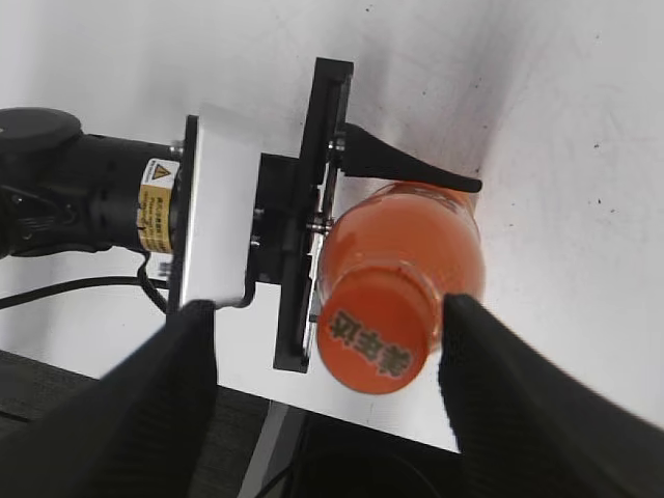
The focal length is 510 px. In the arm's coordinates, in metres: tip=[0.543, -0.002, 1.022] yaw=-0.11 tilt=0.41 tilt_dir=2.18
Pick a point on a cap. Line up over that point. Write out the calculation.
Cap: pixel (376, 339)
Going straight down, the gripper lands at: (335, 329)
Error right in the picture ~ 0.010 m
Error up in the picture ~ -0.002 m
Picture right, in the arm's axes = (cos(yaw), sin(yaw)) = (cos(-0.11), sin(-0.11)) = (0.994, -0.110)
Picture up, in the arm's axes = (-sin(yaw), cos(yaw)) = (0.110, 0.994)
Move = error right * picture right + error up * picture up = 0.010 * (0.994, -0.110) + (-0.002) * (0.110, 0.994) = (0.010, -0.003) m
Goal = tip + move = (0.543, -0.002) + (0.010, -0.003) = (0.553, -0.005) m
Length of the move = sqrt(0.010**2 + (-0.003)**2) = 0.010 m
Lined up to begin with (within 0.02 m)? 0.010 < 0.02, so yes
